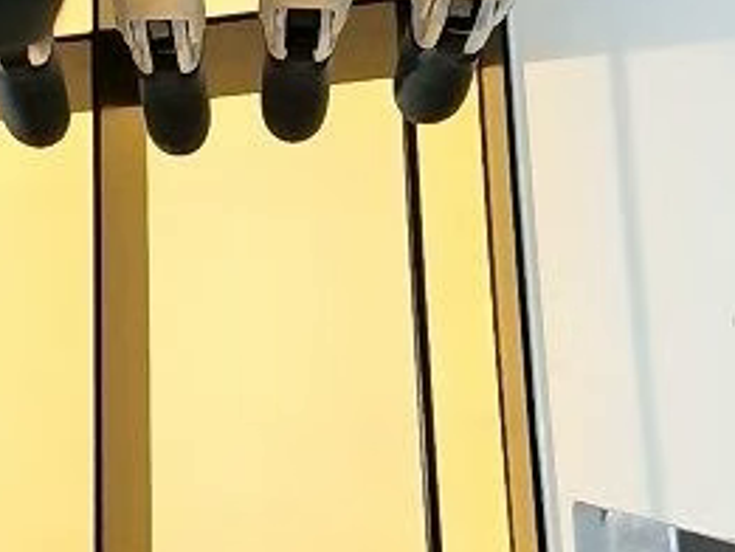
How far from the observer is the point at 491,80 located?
830 millimetres

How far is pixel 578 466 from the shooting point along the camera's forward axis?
720mm

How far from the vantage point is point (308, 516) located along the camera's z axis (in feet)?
2.502

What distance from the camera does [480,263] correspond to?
2.672 ft

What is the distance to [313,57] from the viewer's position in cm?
17.3

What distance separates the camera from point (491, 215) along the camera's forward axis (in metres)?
0.819
